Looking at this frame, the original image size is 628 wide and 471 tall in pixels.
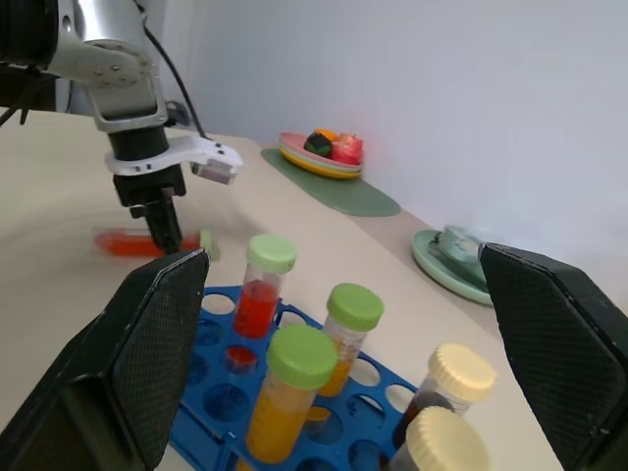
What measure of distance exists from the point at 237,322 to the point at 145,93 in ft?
0.65

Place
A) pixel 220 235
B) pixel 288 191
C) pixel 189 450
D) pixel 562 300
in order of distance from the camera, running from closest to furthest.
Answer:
1. pixel 562 300
2. pixel 189 450
3. pixel 220 235
4. pixel 288 191

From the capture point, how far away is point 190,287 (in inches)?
3.39

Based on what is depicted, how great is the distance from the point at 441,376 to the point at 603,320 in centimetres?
16.4

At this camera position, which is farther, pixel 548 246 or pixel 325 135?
pixel 325 135

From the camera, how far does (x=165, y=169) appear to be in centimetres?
35.9

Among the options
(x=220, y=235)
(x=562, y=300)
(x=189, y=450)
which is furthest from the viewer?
(x=220, y=235)

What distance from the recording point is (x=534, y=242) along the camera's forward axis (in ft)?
2.02

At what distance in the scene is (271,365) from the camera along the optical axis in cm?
18.6

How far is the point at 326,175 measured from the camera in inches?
31.70

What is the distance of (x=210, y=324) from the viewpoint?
297 millimetres

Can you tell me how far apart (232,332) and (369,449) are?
125mm

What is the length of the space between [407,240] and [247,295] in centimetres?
44.0

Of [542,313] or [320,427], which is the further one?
[320,427]

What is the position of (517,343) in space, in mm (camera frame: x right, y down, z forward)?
(44, 24, 82)

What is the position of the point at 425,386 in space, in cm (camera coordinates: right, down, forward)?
(6.8, 9.0, 22.7)

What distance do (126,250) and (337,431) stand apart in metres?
0.27

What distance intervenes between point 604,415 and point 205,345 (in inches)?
9.83

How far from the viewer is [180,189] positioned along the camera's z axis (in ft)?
1.24

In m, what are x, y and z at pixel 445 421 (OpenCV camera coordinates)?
(0.061, 0.085, 0.173)

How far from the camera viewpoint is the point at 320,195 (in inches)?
28.63

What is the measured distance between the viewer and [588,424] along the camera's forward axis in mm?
62

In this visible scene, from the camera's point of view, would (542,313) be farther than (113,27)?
No
